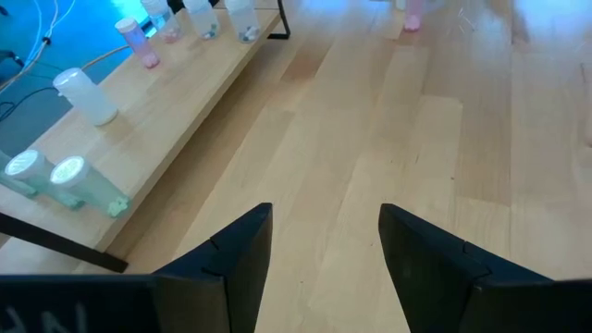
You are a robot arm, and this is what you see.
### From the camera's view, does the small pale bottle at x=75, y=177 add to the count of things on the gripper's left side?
yes

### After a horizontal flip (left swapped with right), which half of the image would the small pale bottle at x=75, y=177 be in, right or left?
right

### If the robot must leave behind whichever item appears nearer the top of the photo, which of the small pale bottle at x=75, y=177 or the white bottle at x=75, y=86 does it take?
the small pale bottle

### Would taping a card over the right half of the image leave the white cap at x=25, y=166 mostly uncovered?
yes

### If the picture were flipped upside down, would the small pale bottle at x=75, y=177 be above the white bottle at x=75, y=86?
yes

